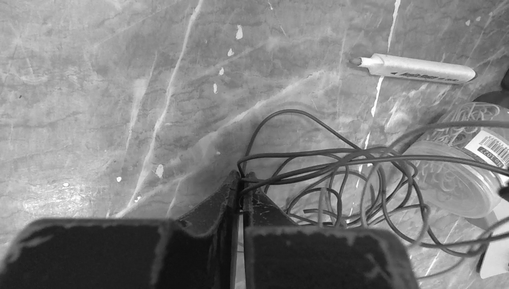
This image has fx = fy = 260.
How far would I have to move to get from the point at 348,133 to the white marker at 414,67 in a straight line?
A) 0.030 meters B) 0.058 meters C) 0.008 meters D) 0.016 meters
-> B
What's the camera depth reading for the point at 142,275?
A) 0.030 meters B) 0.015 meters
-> A
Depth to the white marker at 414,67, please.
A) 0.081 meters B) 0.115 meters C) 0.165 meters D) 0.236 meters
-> C
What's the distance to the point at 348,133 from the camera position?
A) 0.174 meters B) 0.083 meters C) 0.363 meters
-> A
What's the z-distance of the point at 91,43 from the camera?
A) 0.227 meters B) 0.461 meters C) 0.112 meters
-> C
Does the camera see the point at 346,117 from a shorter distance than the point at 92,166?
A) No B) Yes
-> A
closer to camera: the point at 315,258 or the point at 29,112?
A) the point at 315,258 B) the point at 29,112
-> A
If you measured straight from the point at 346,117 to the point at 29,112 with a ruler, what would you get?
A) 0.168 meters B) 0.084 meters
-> A
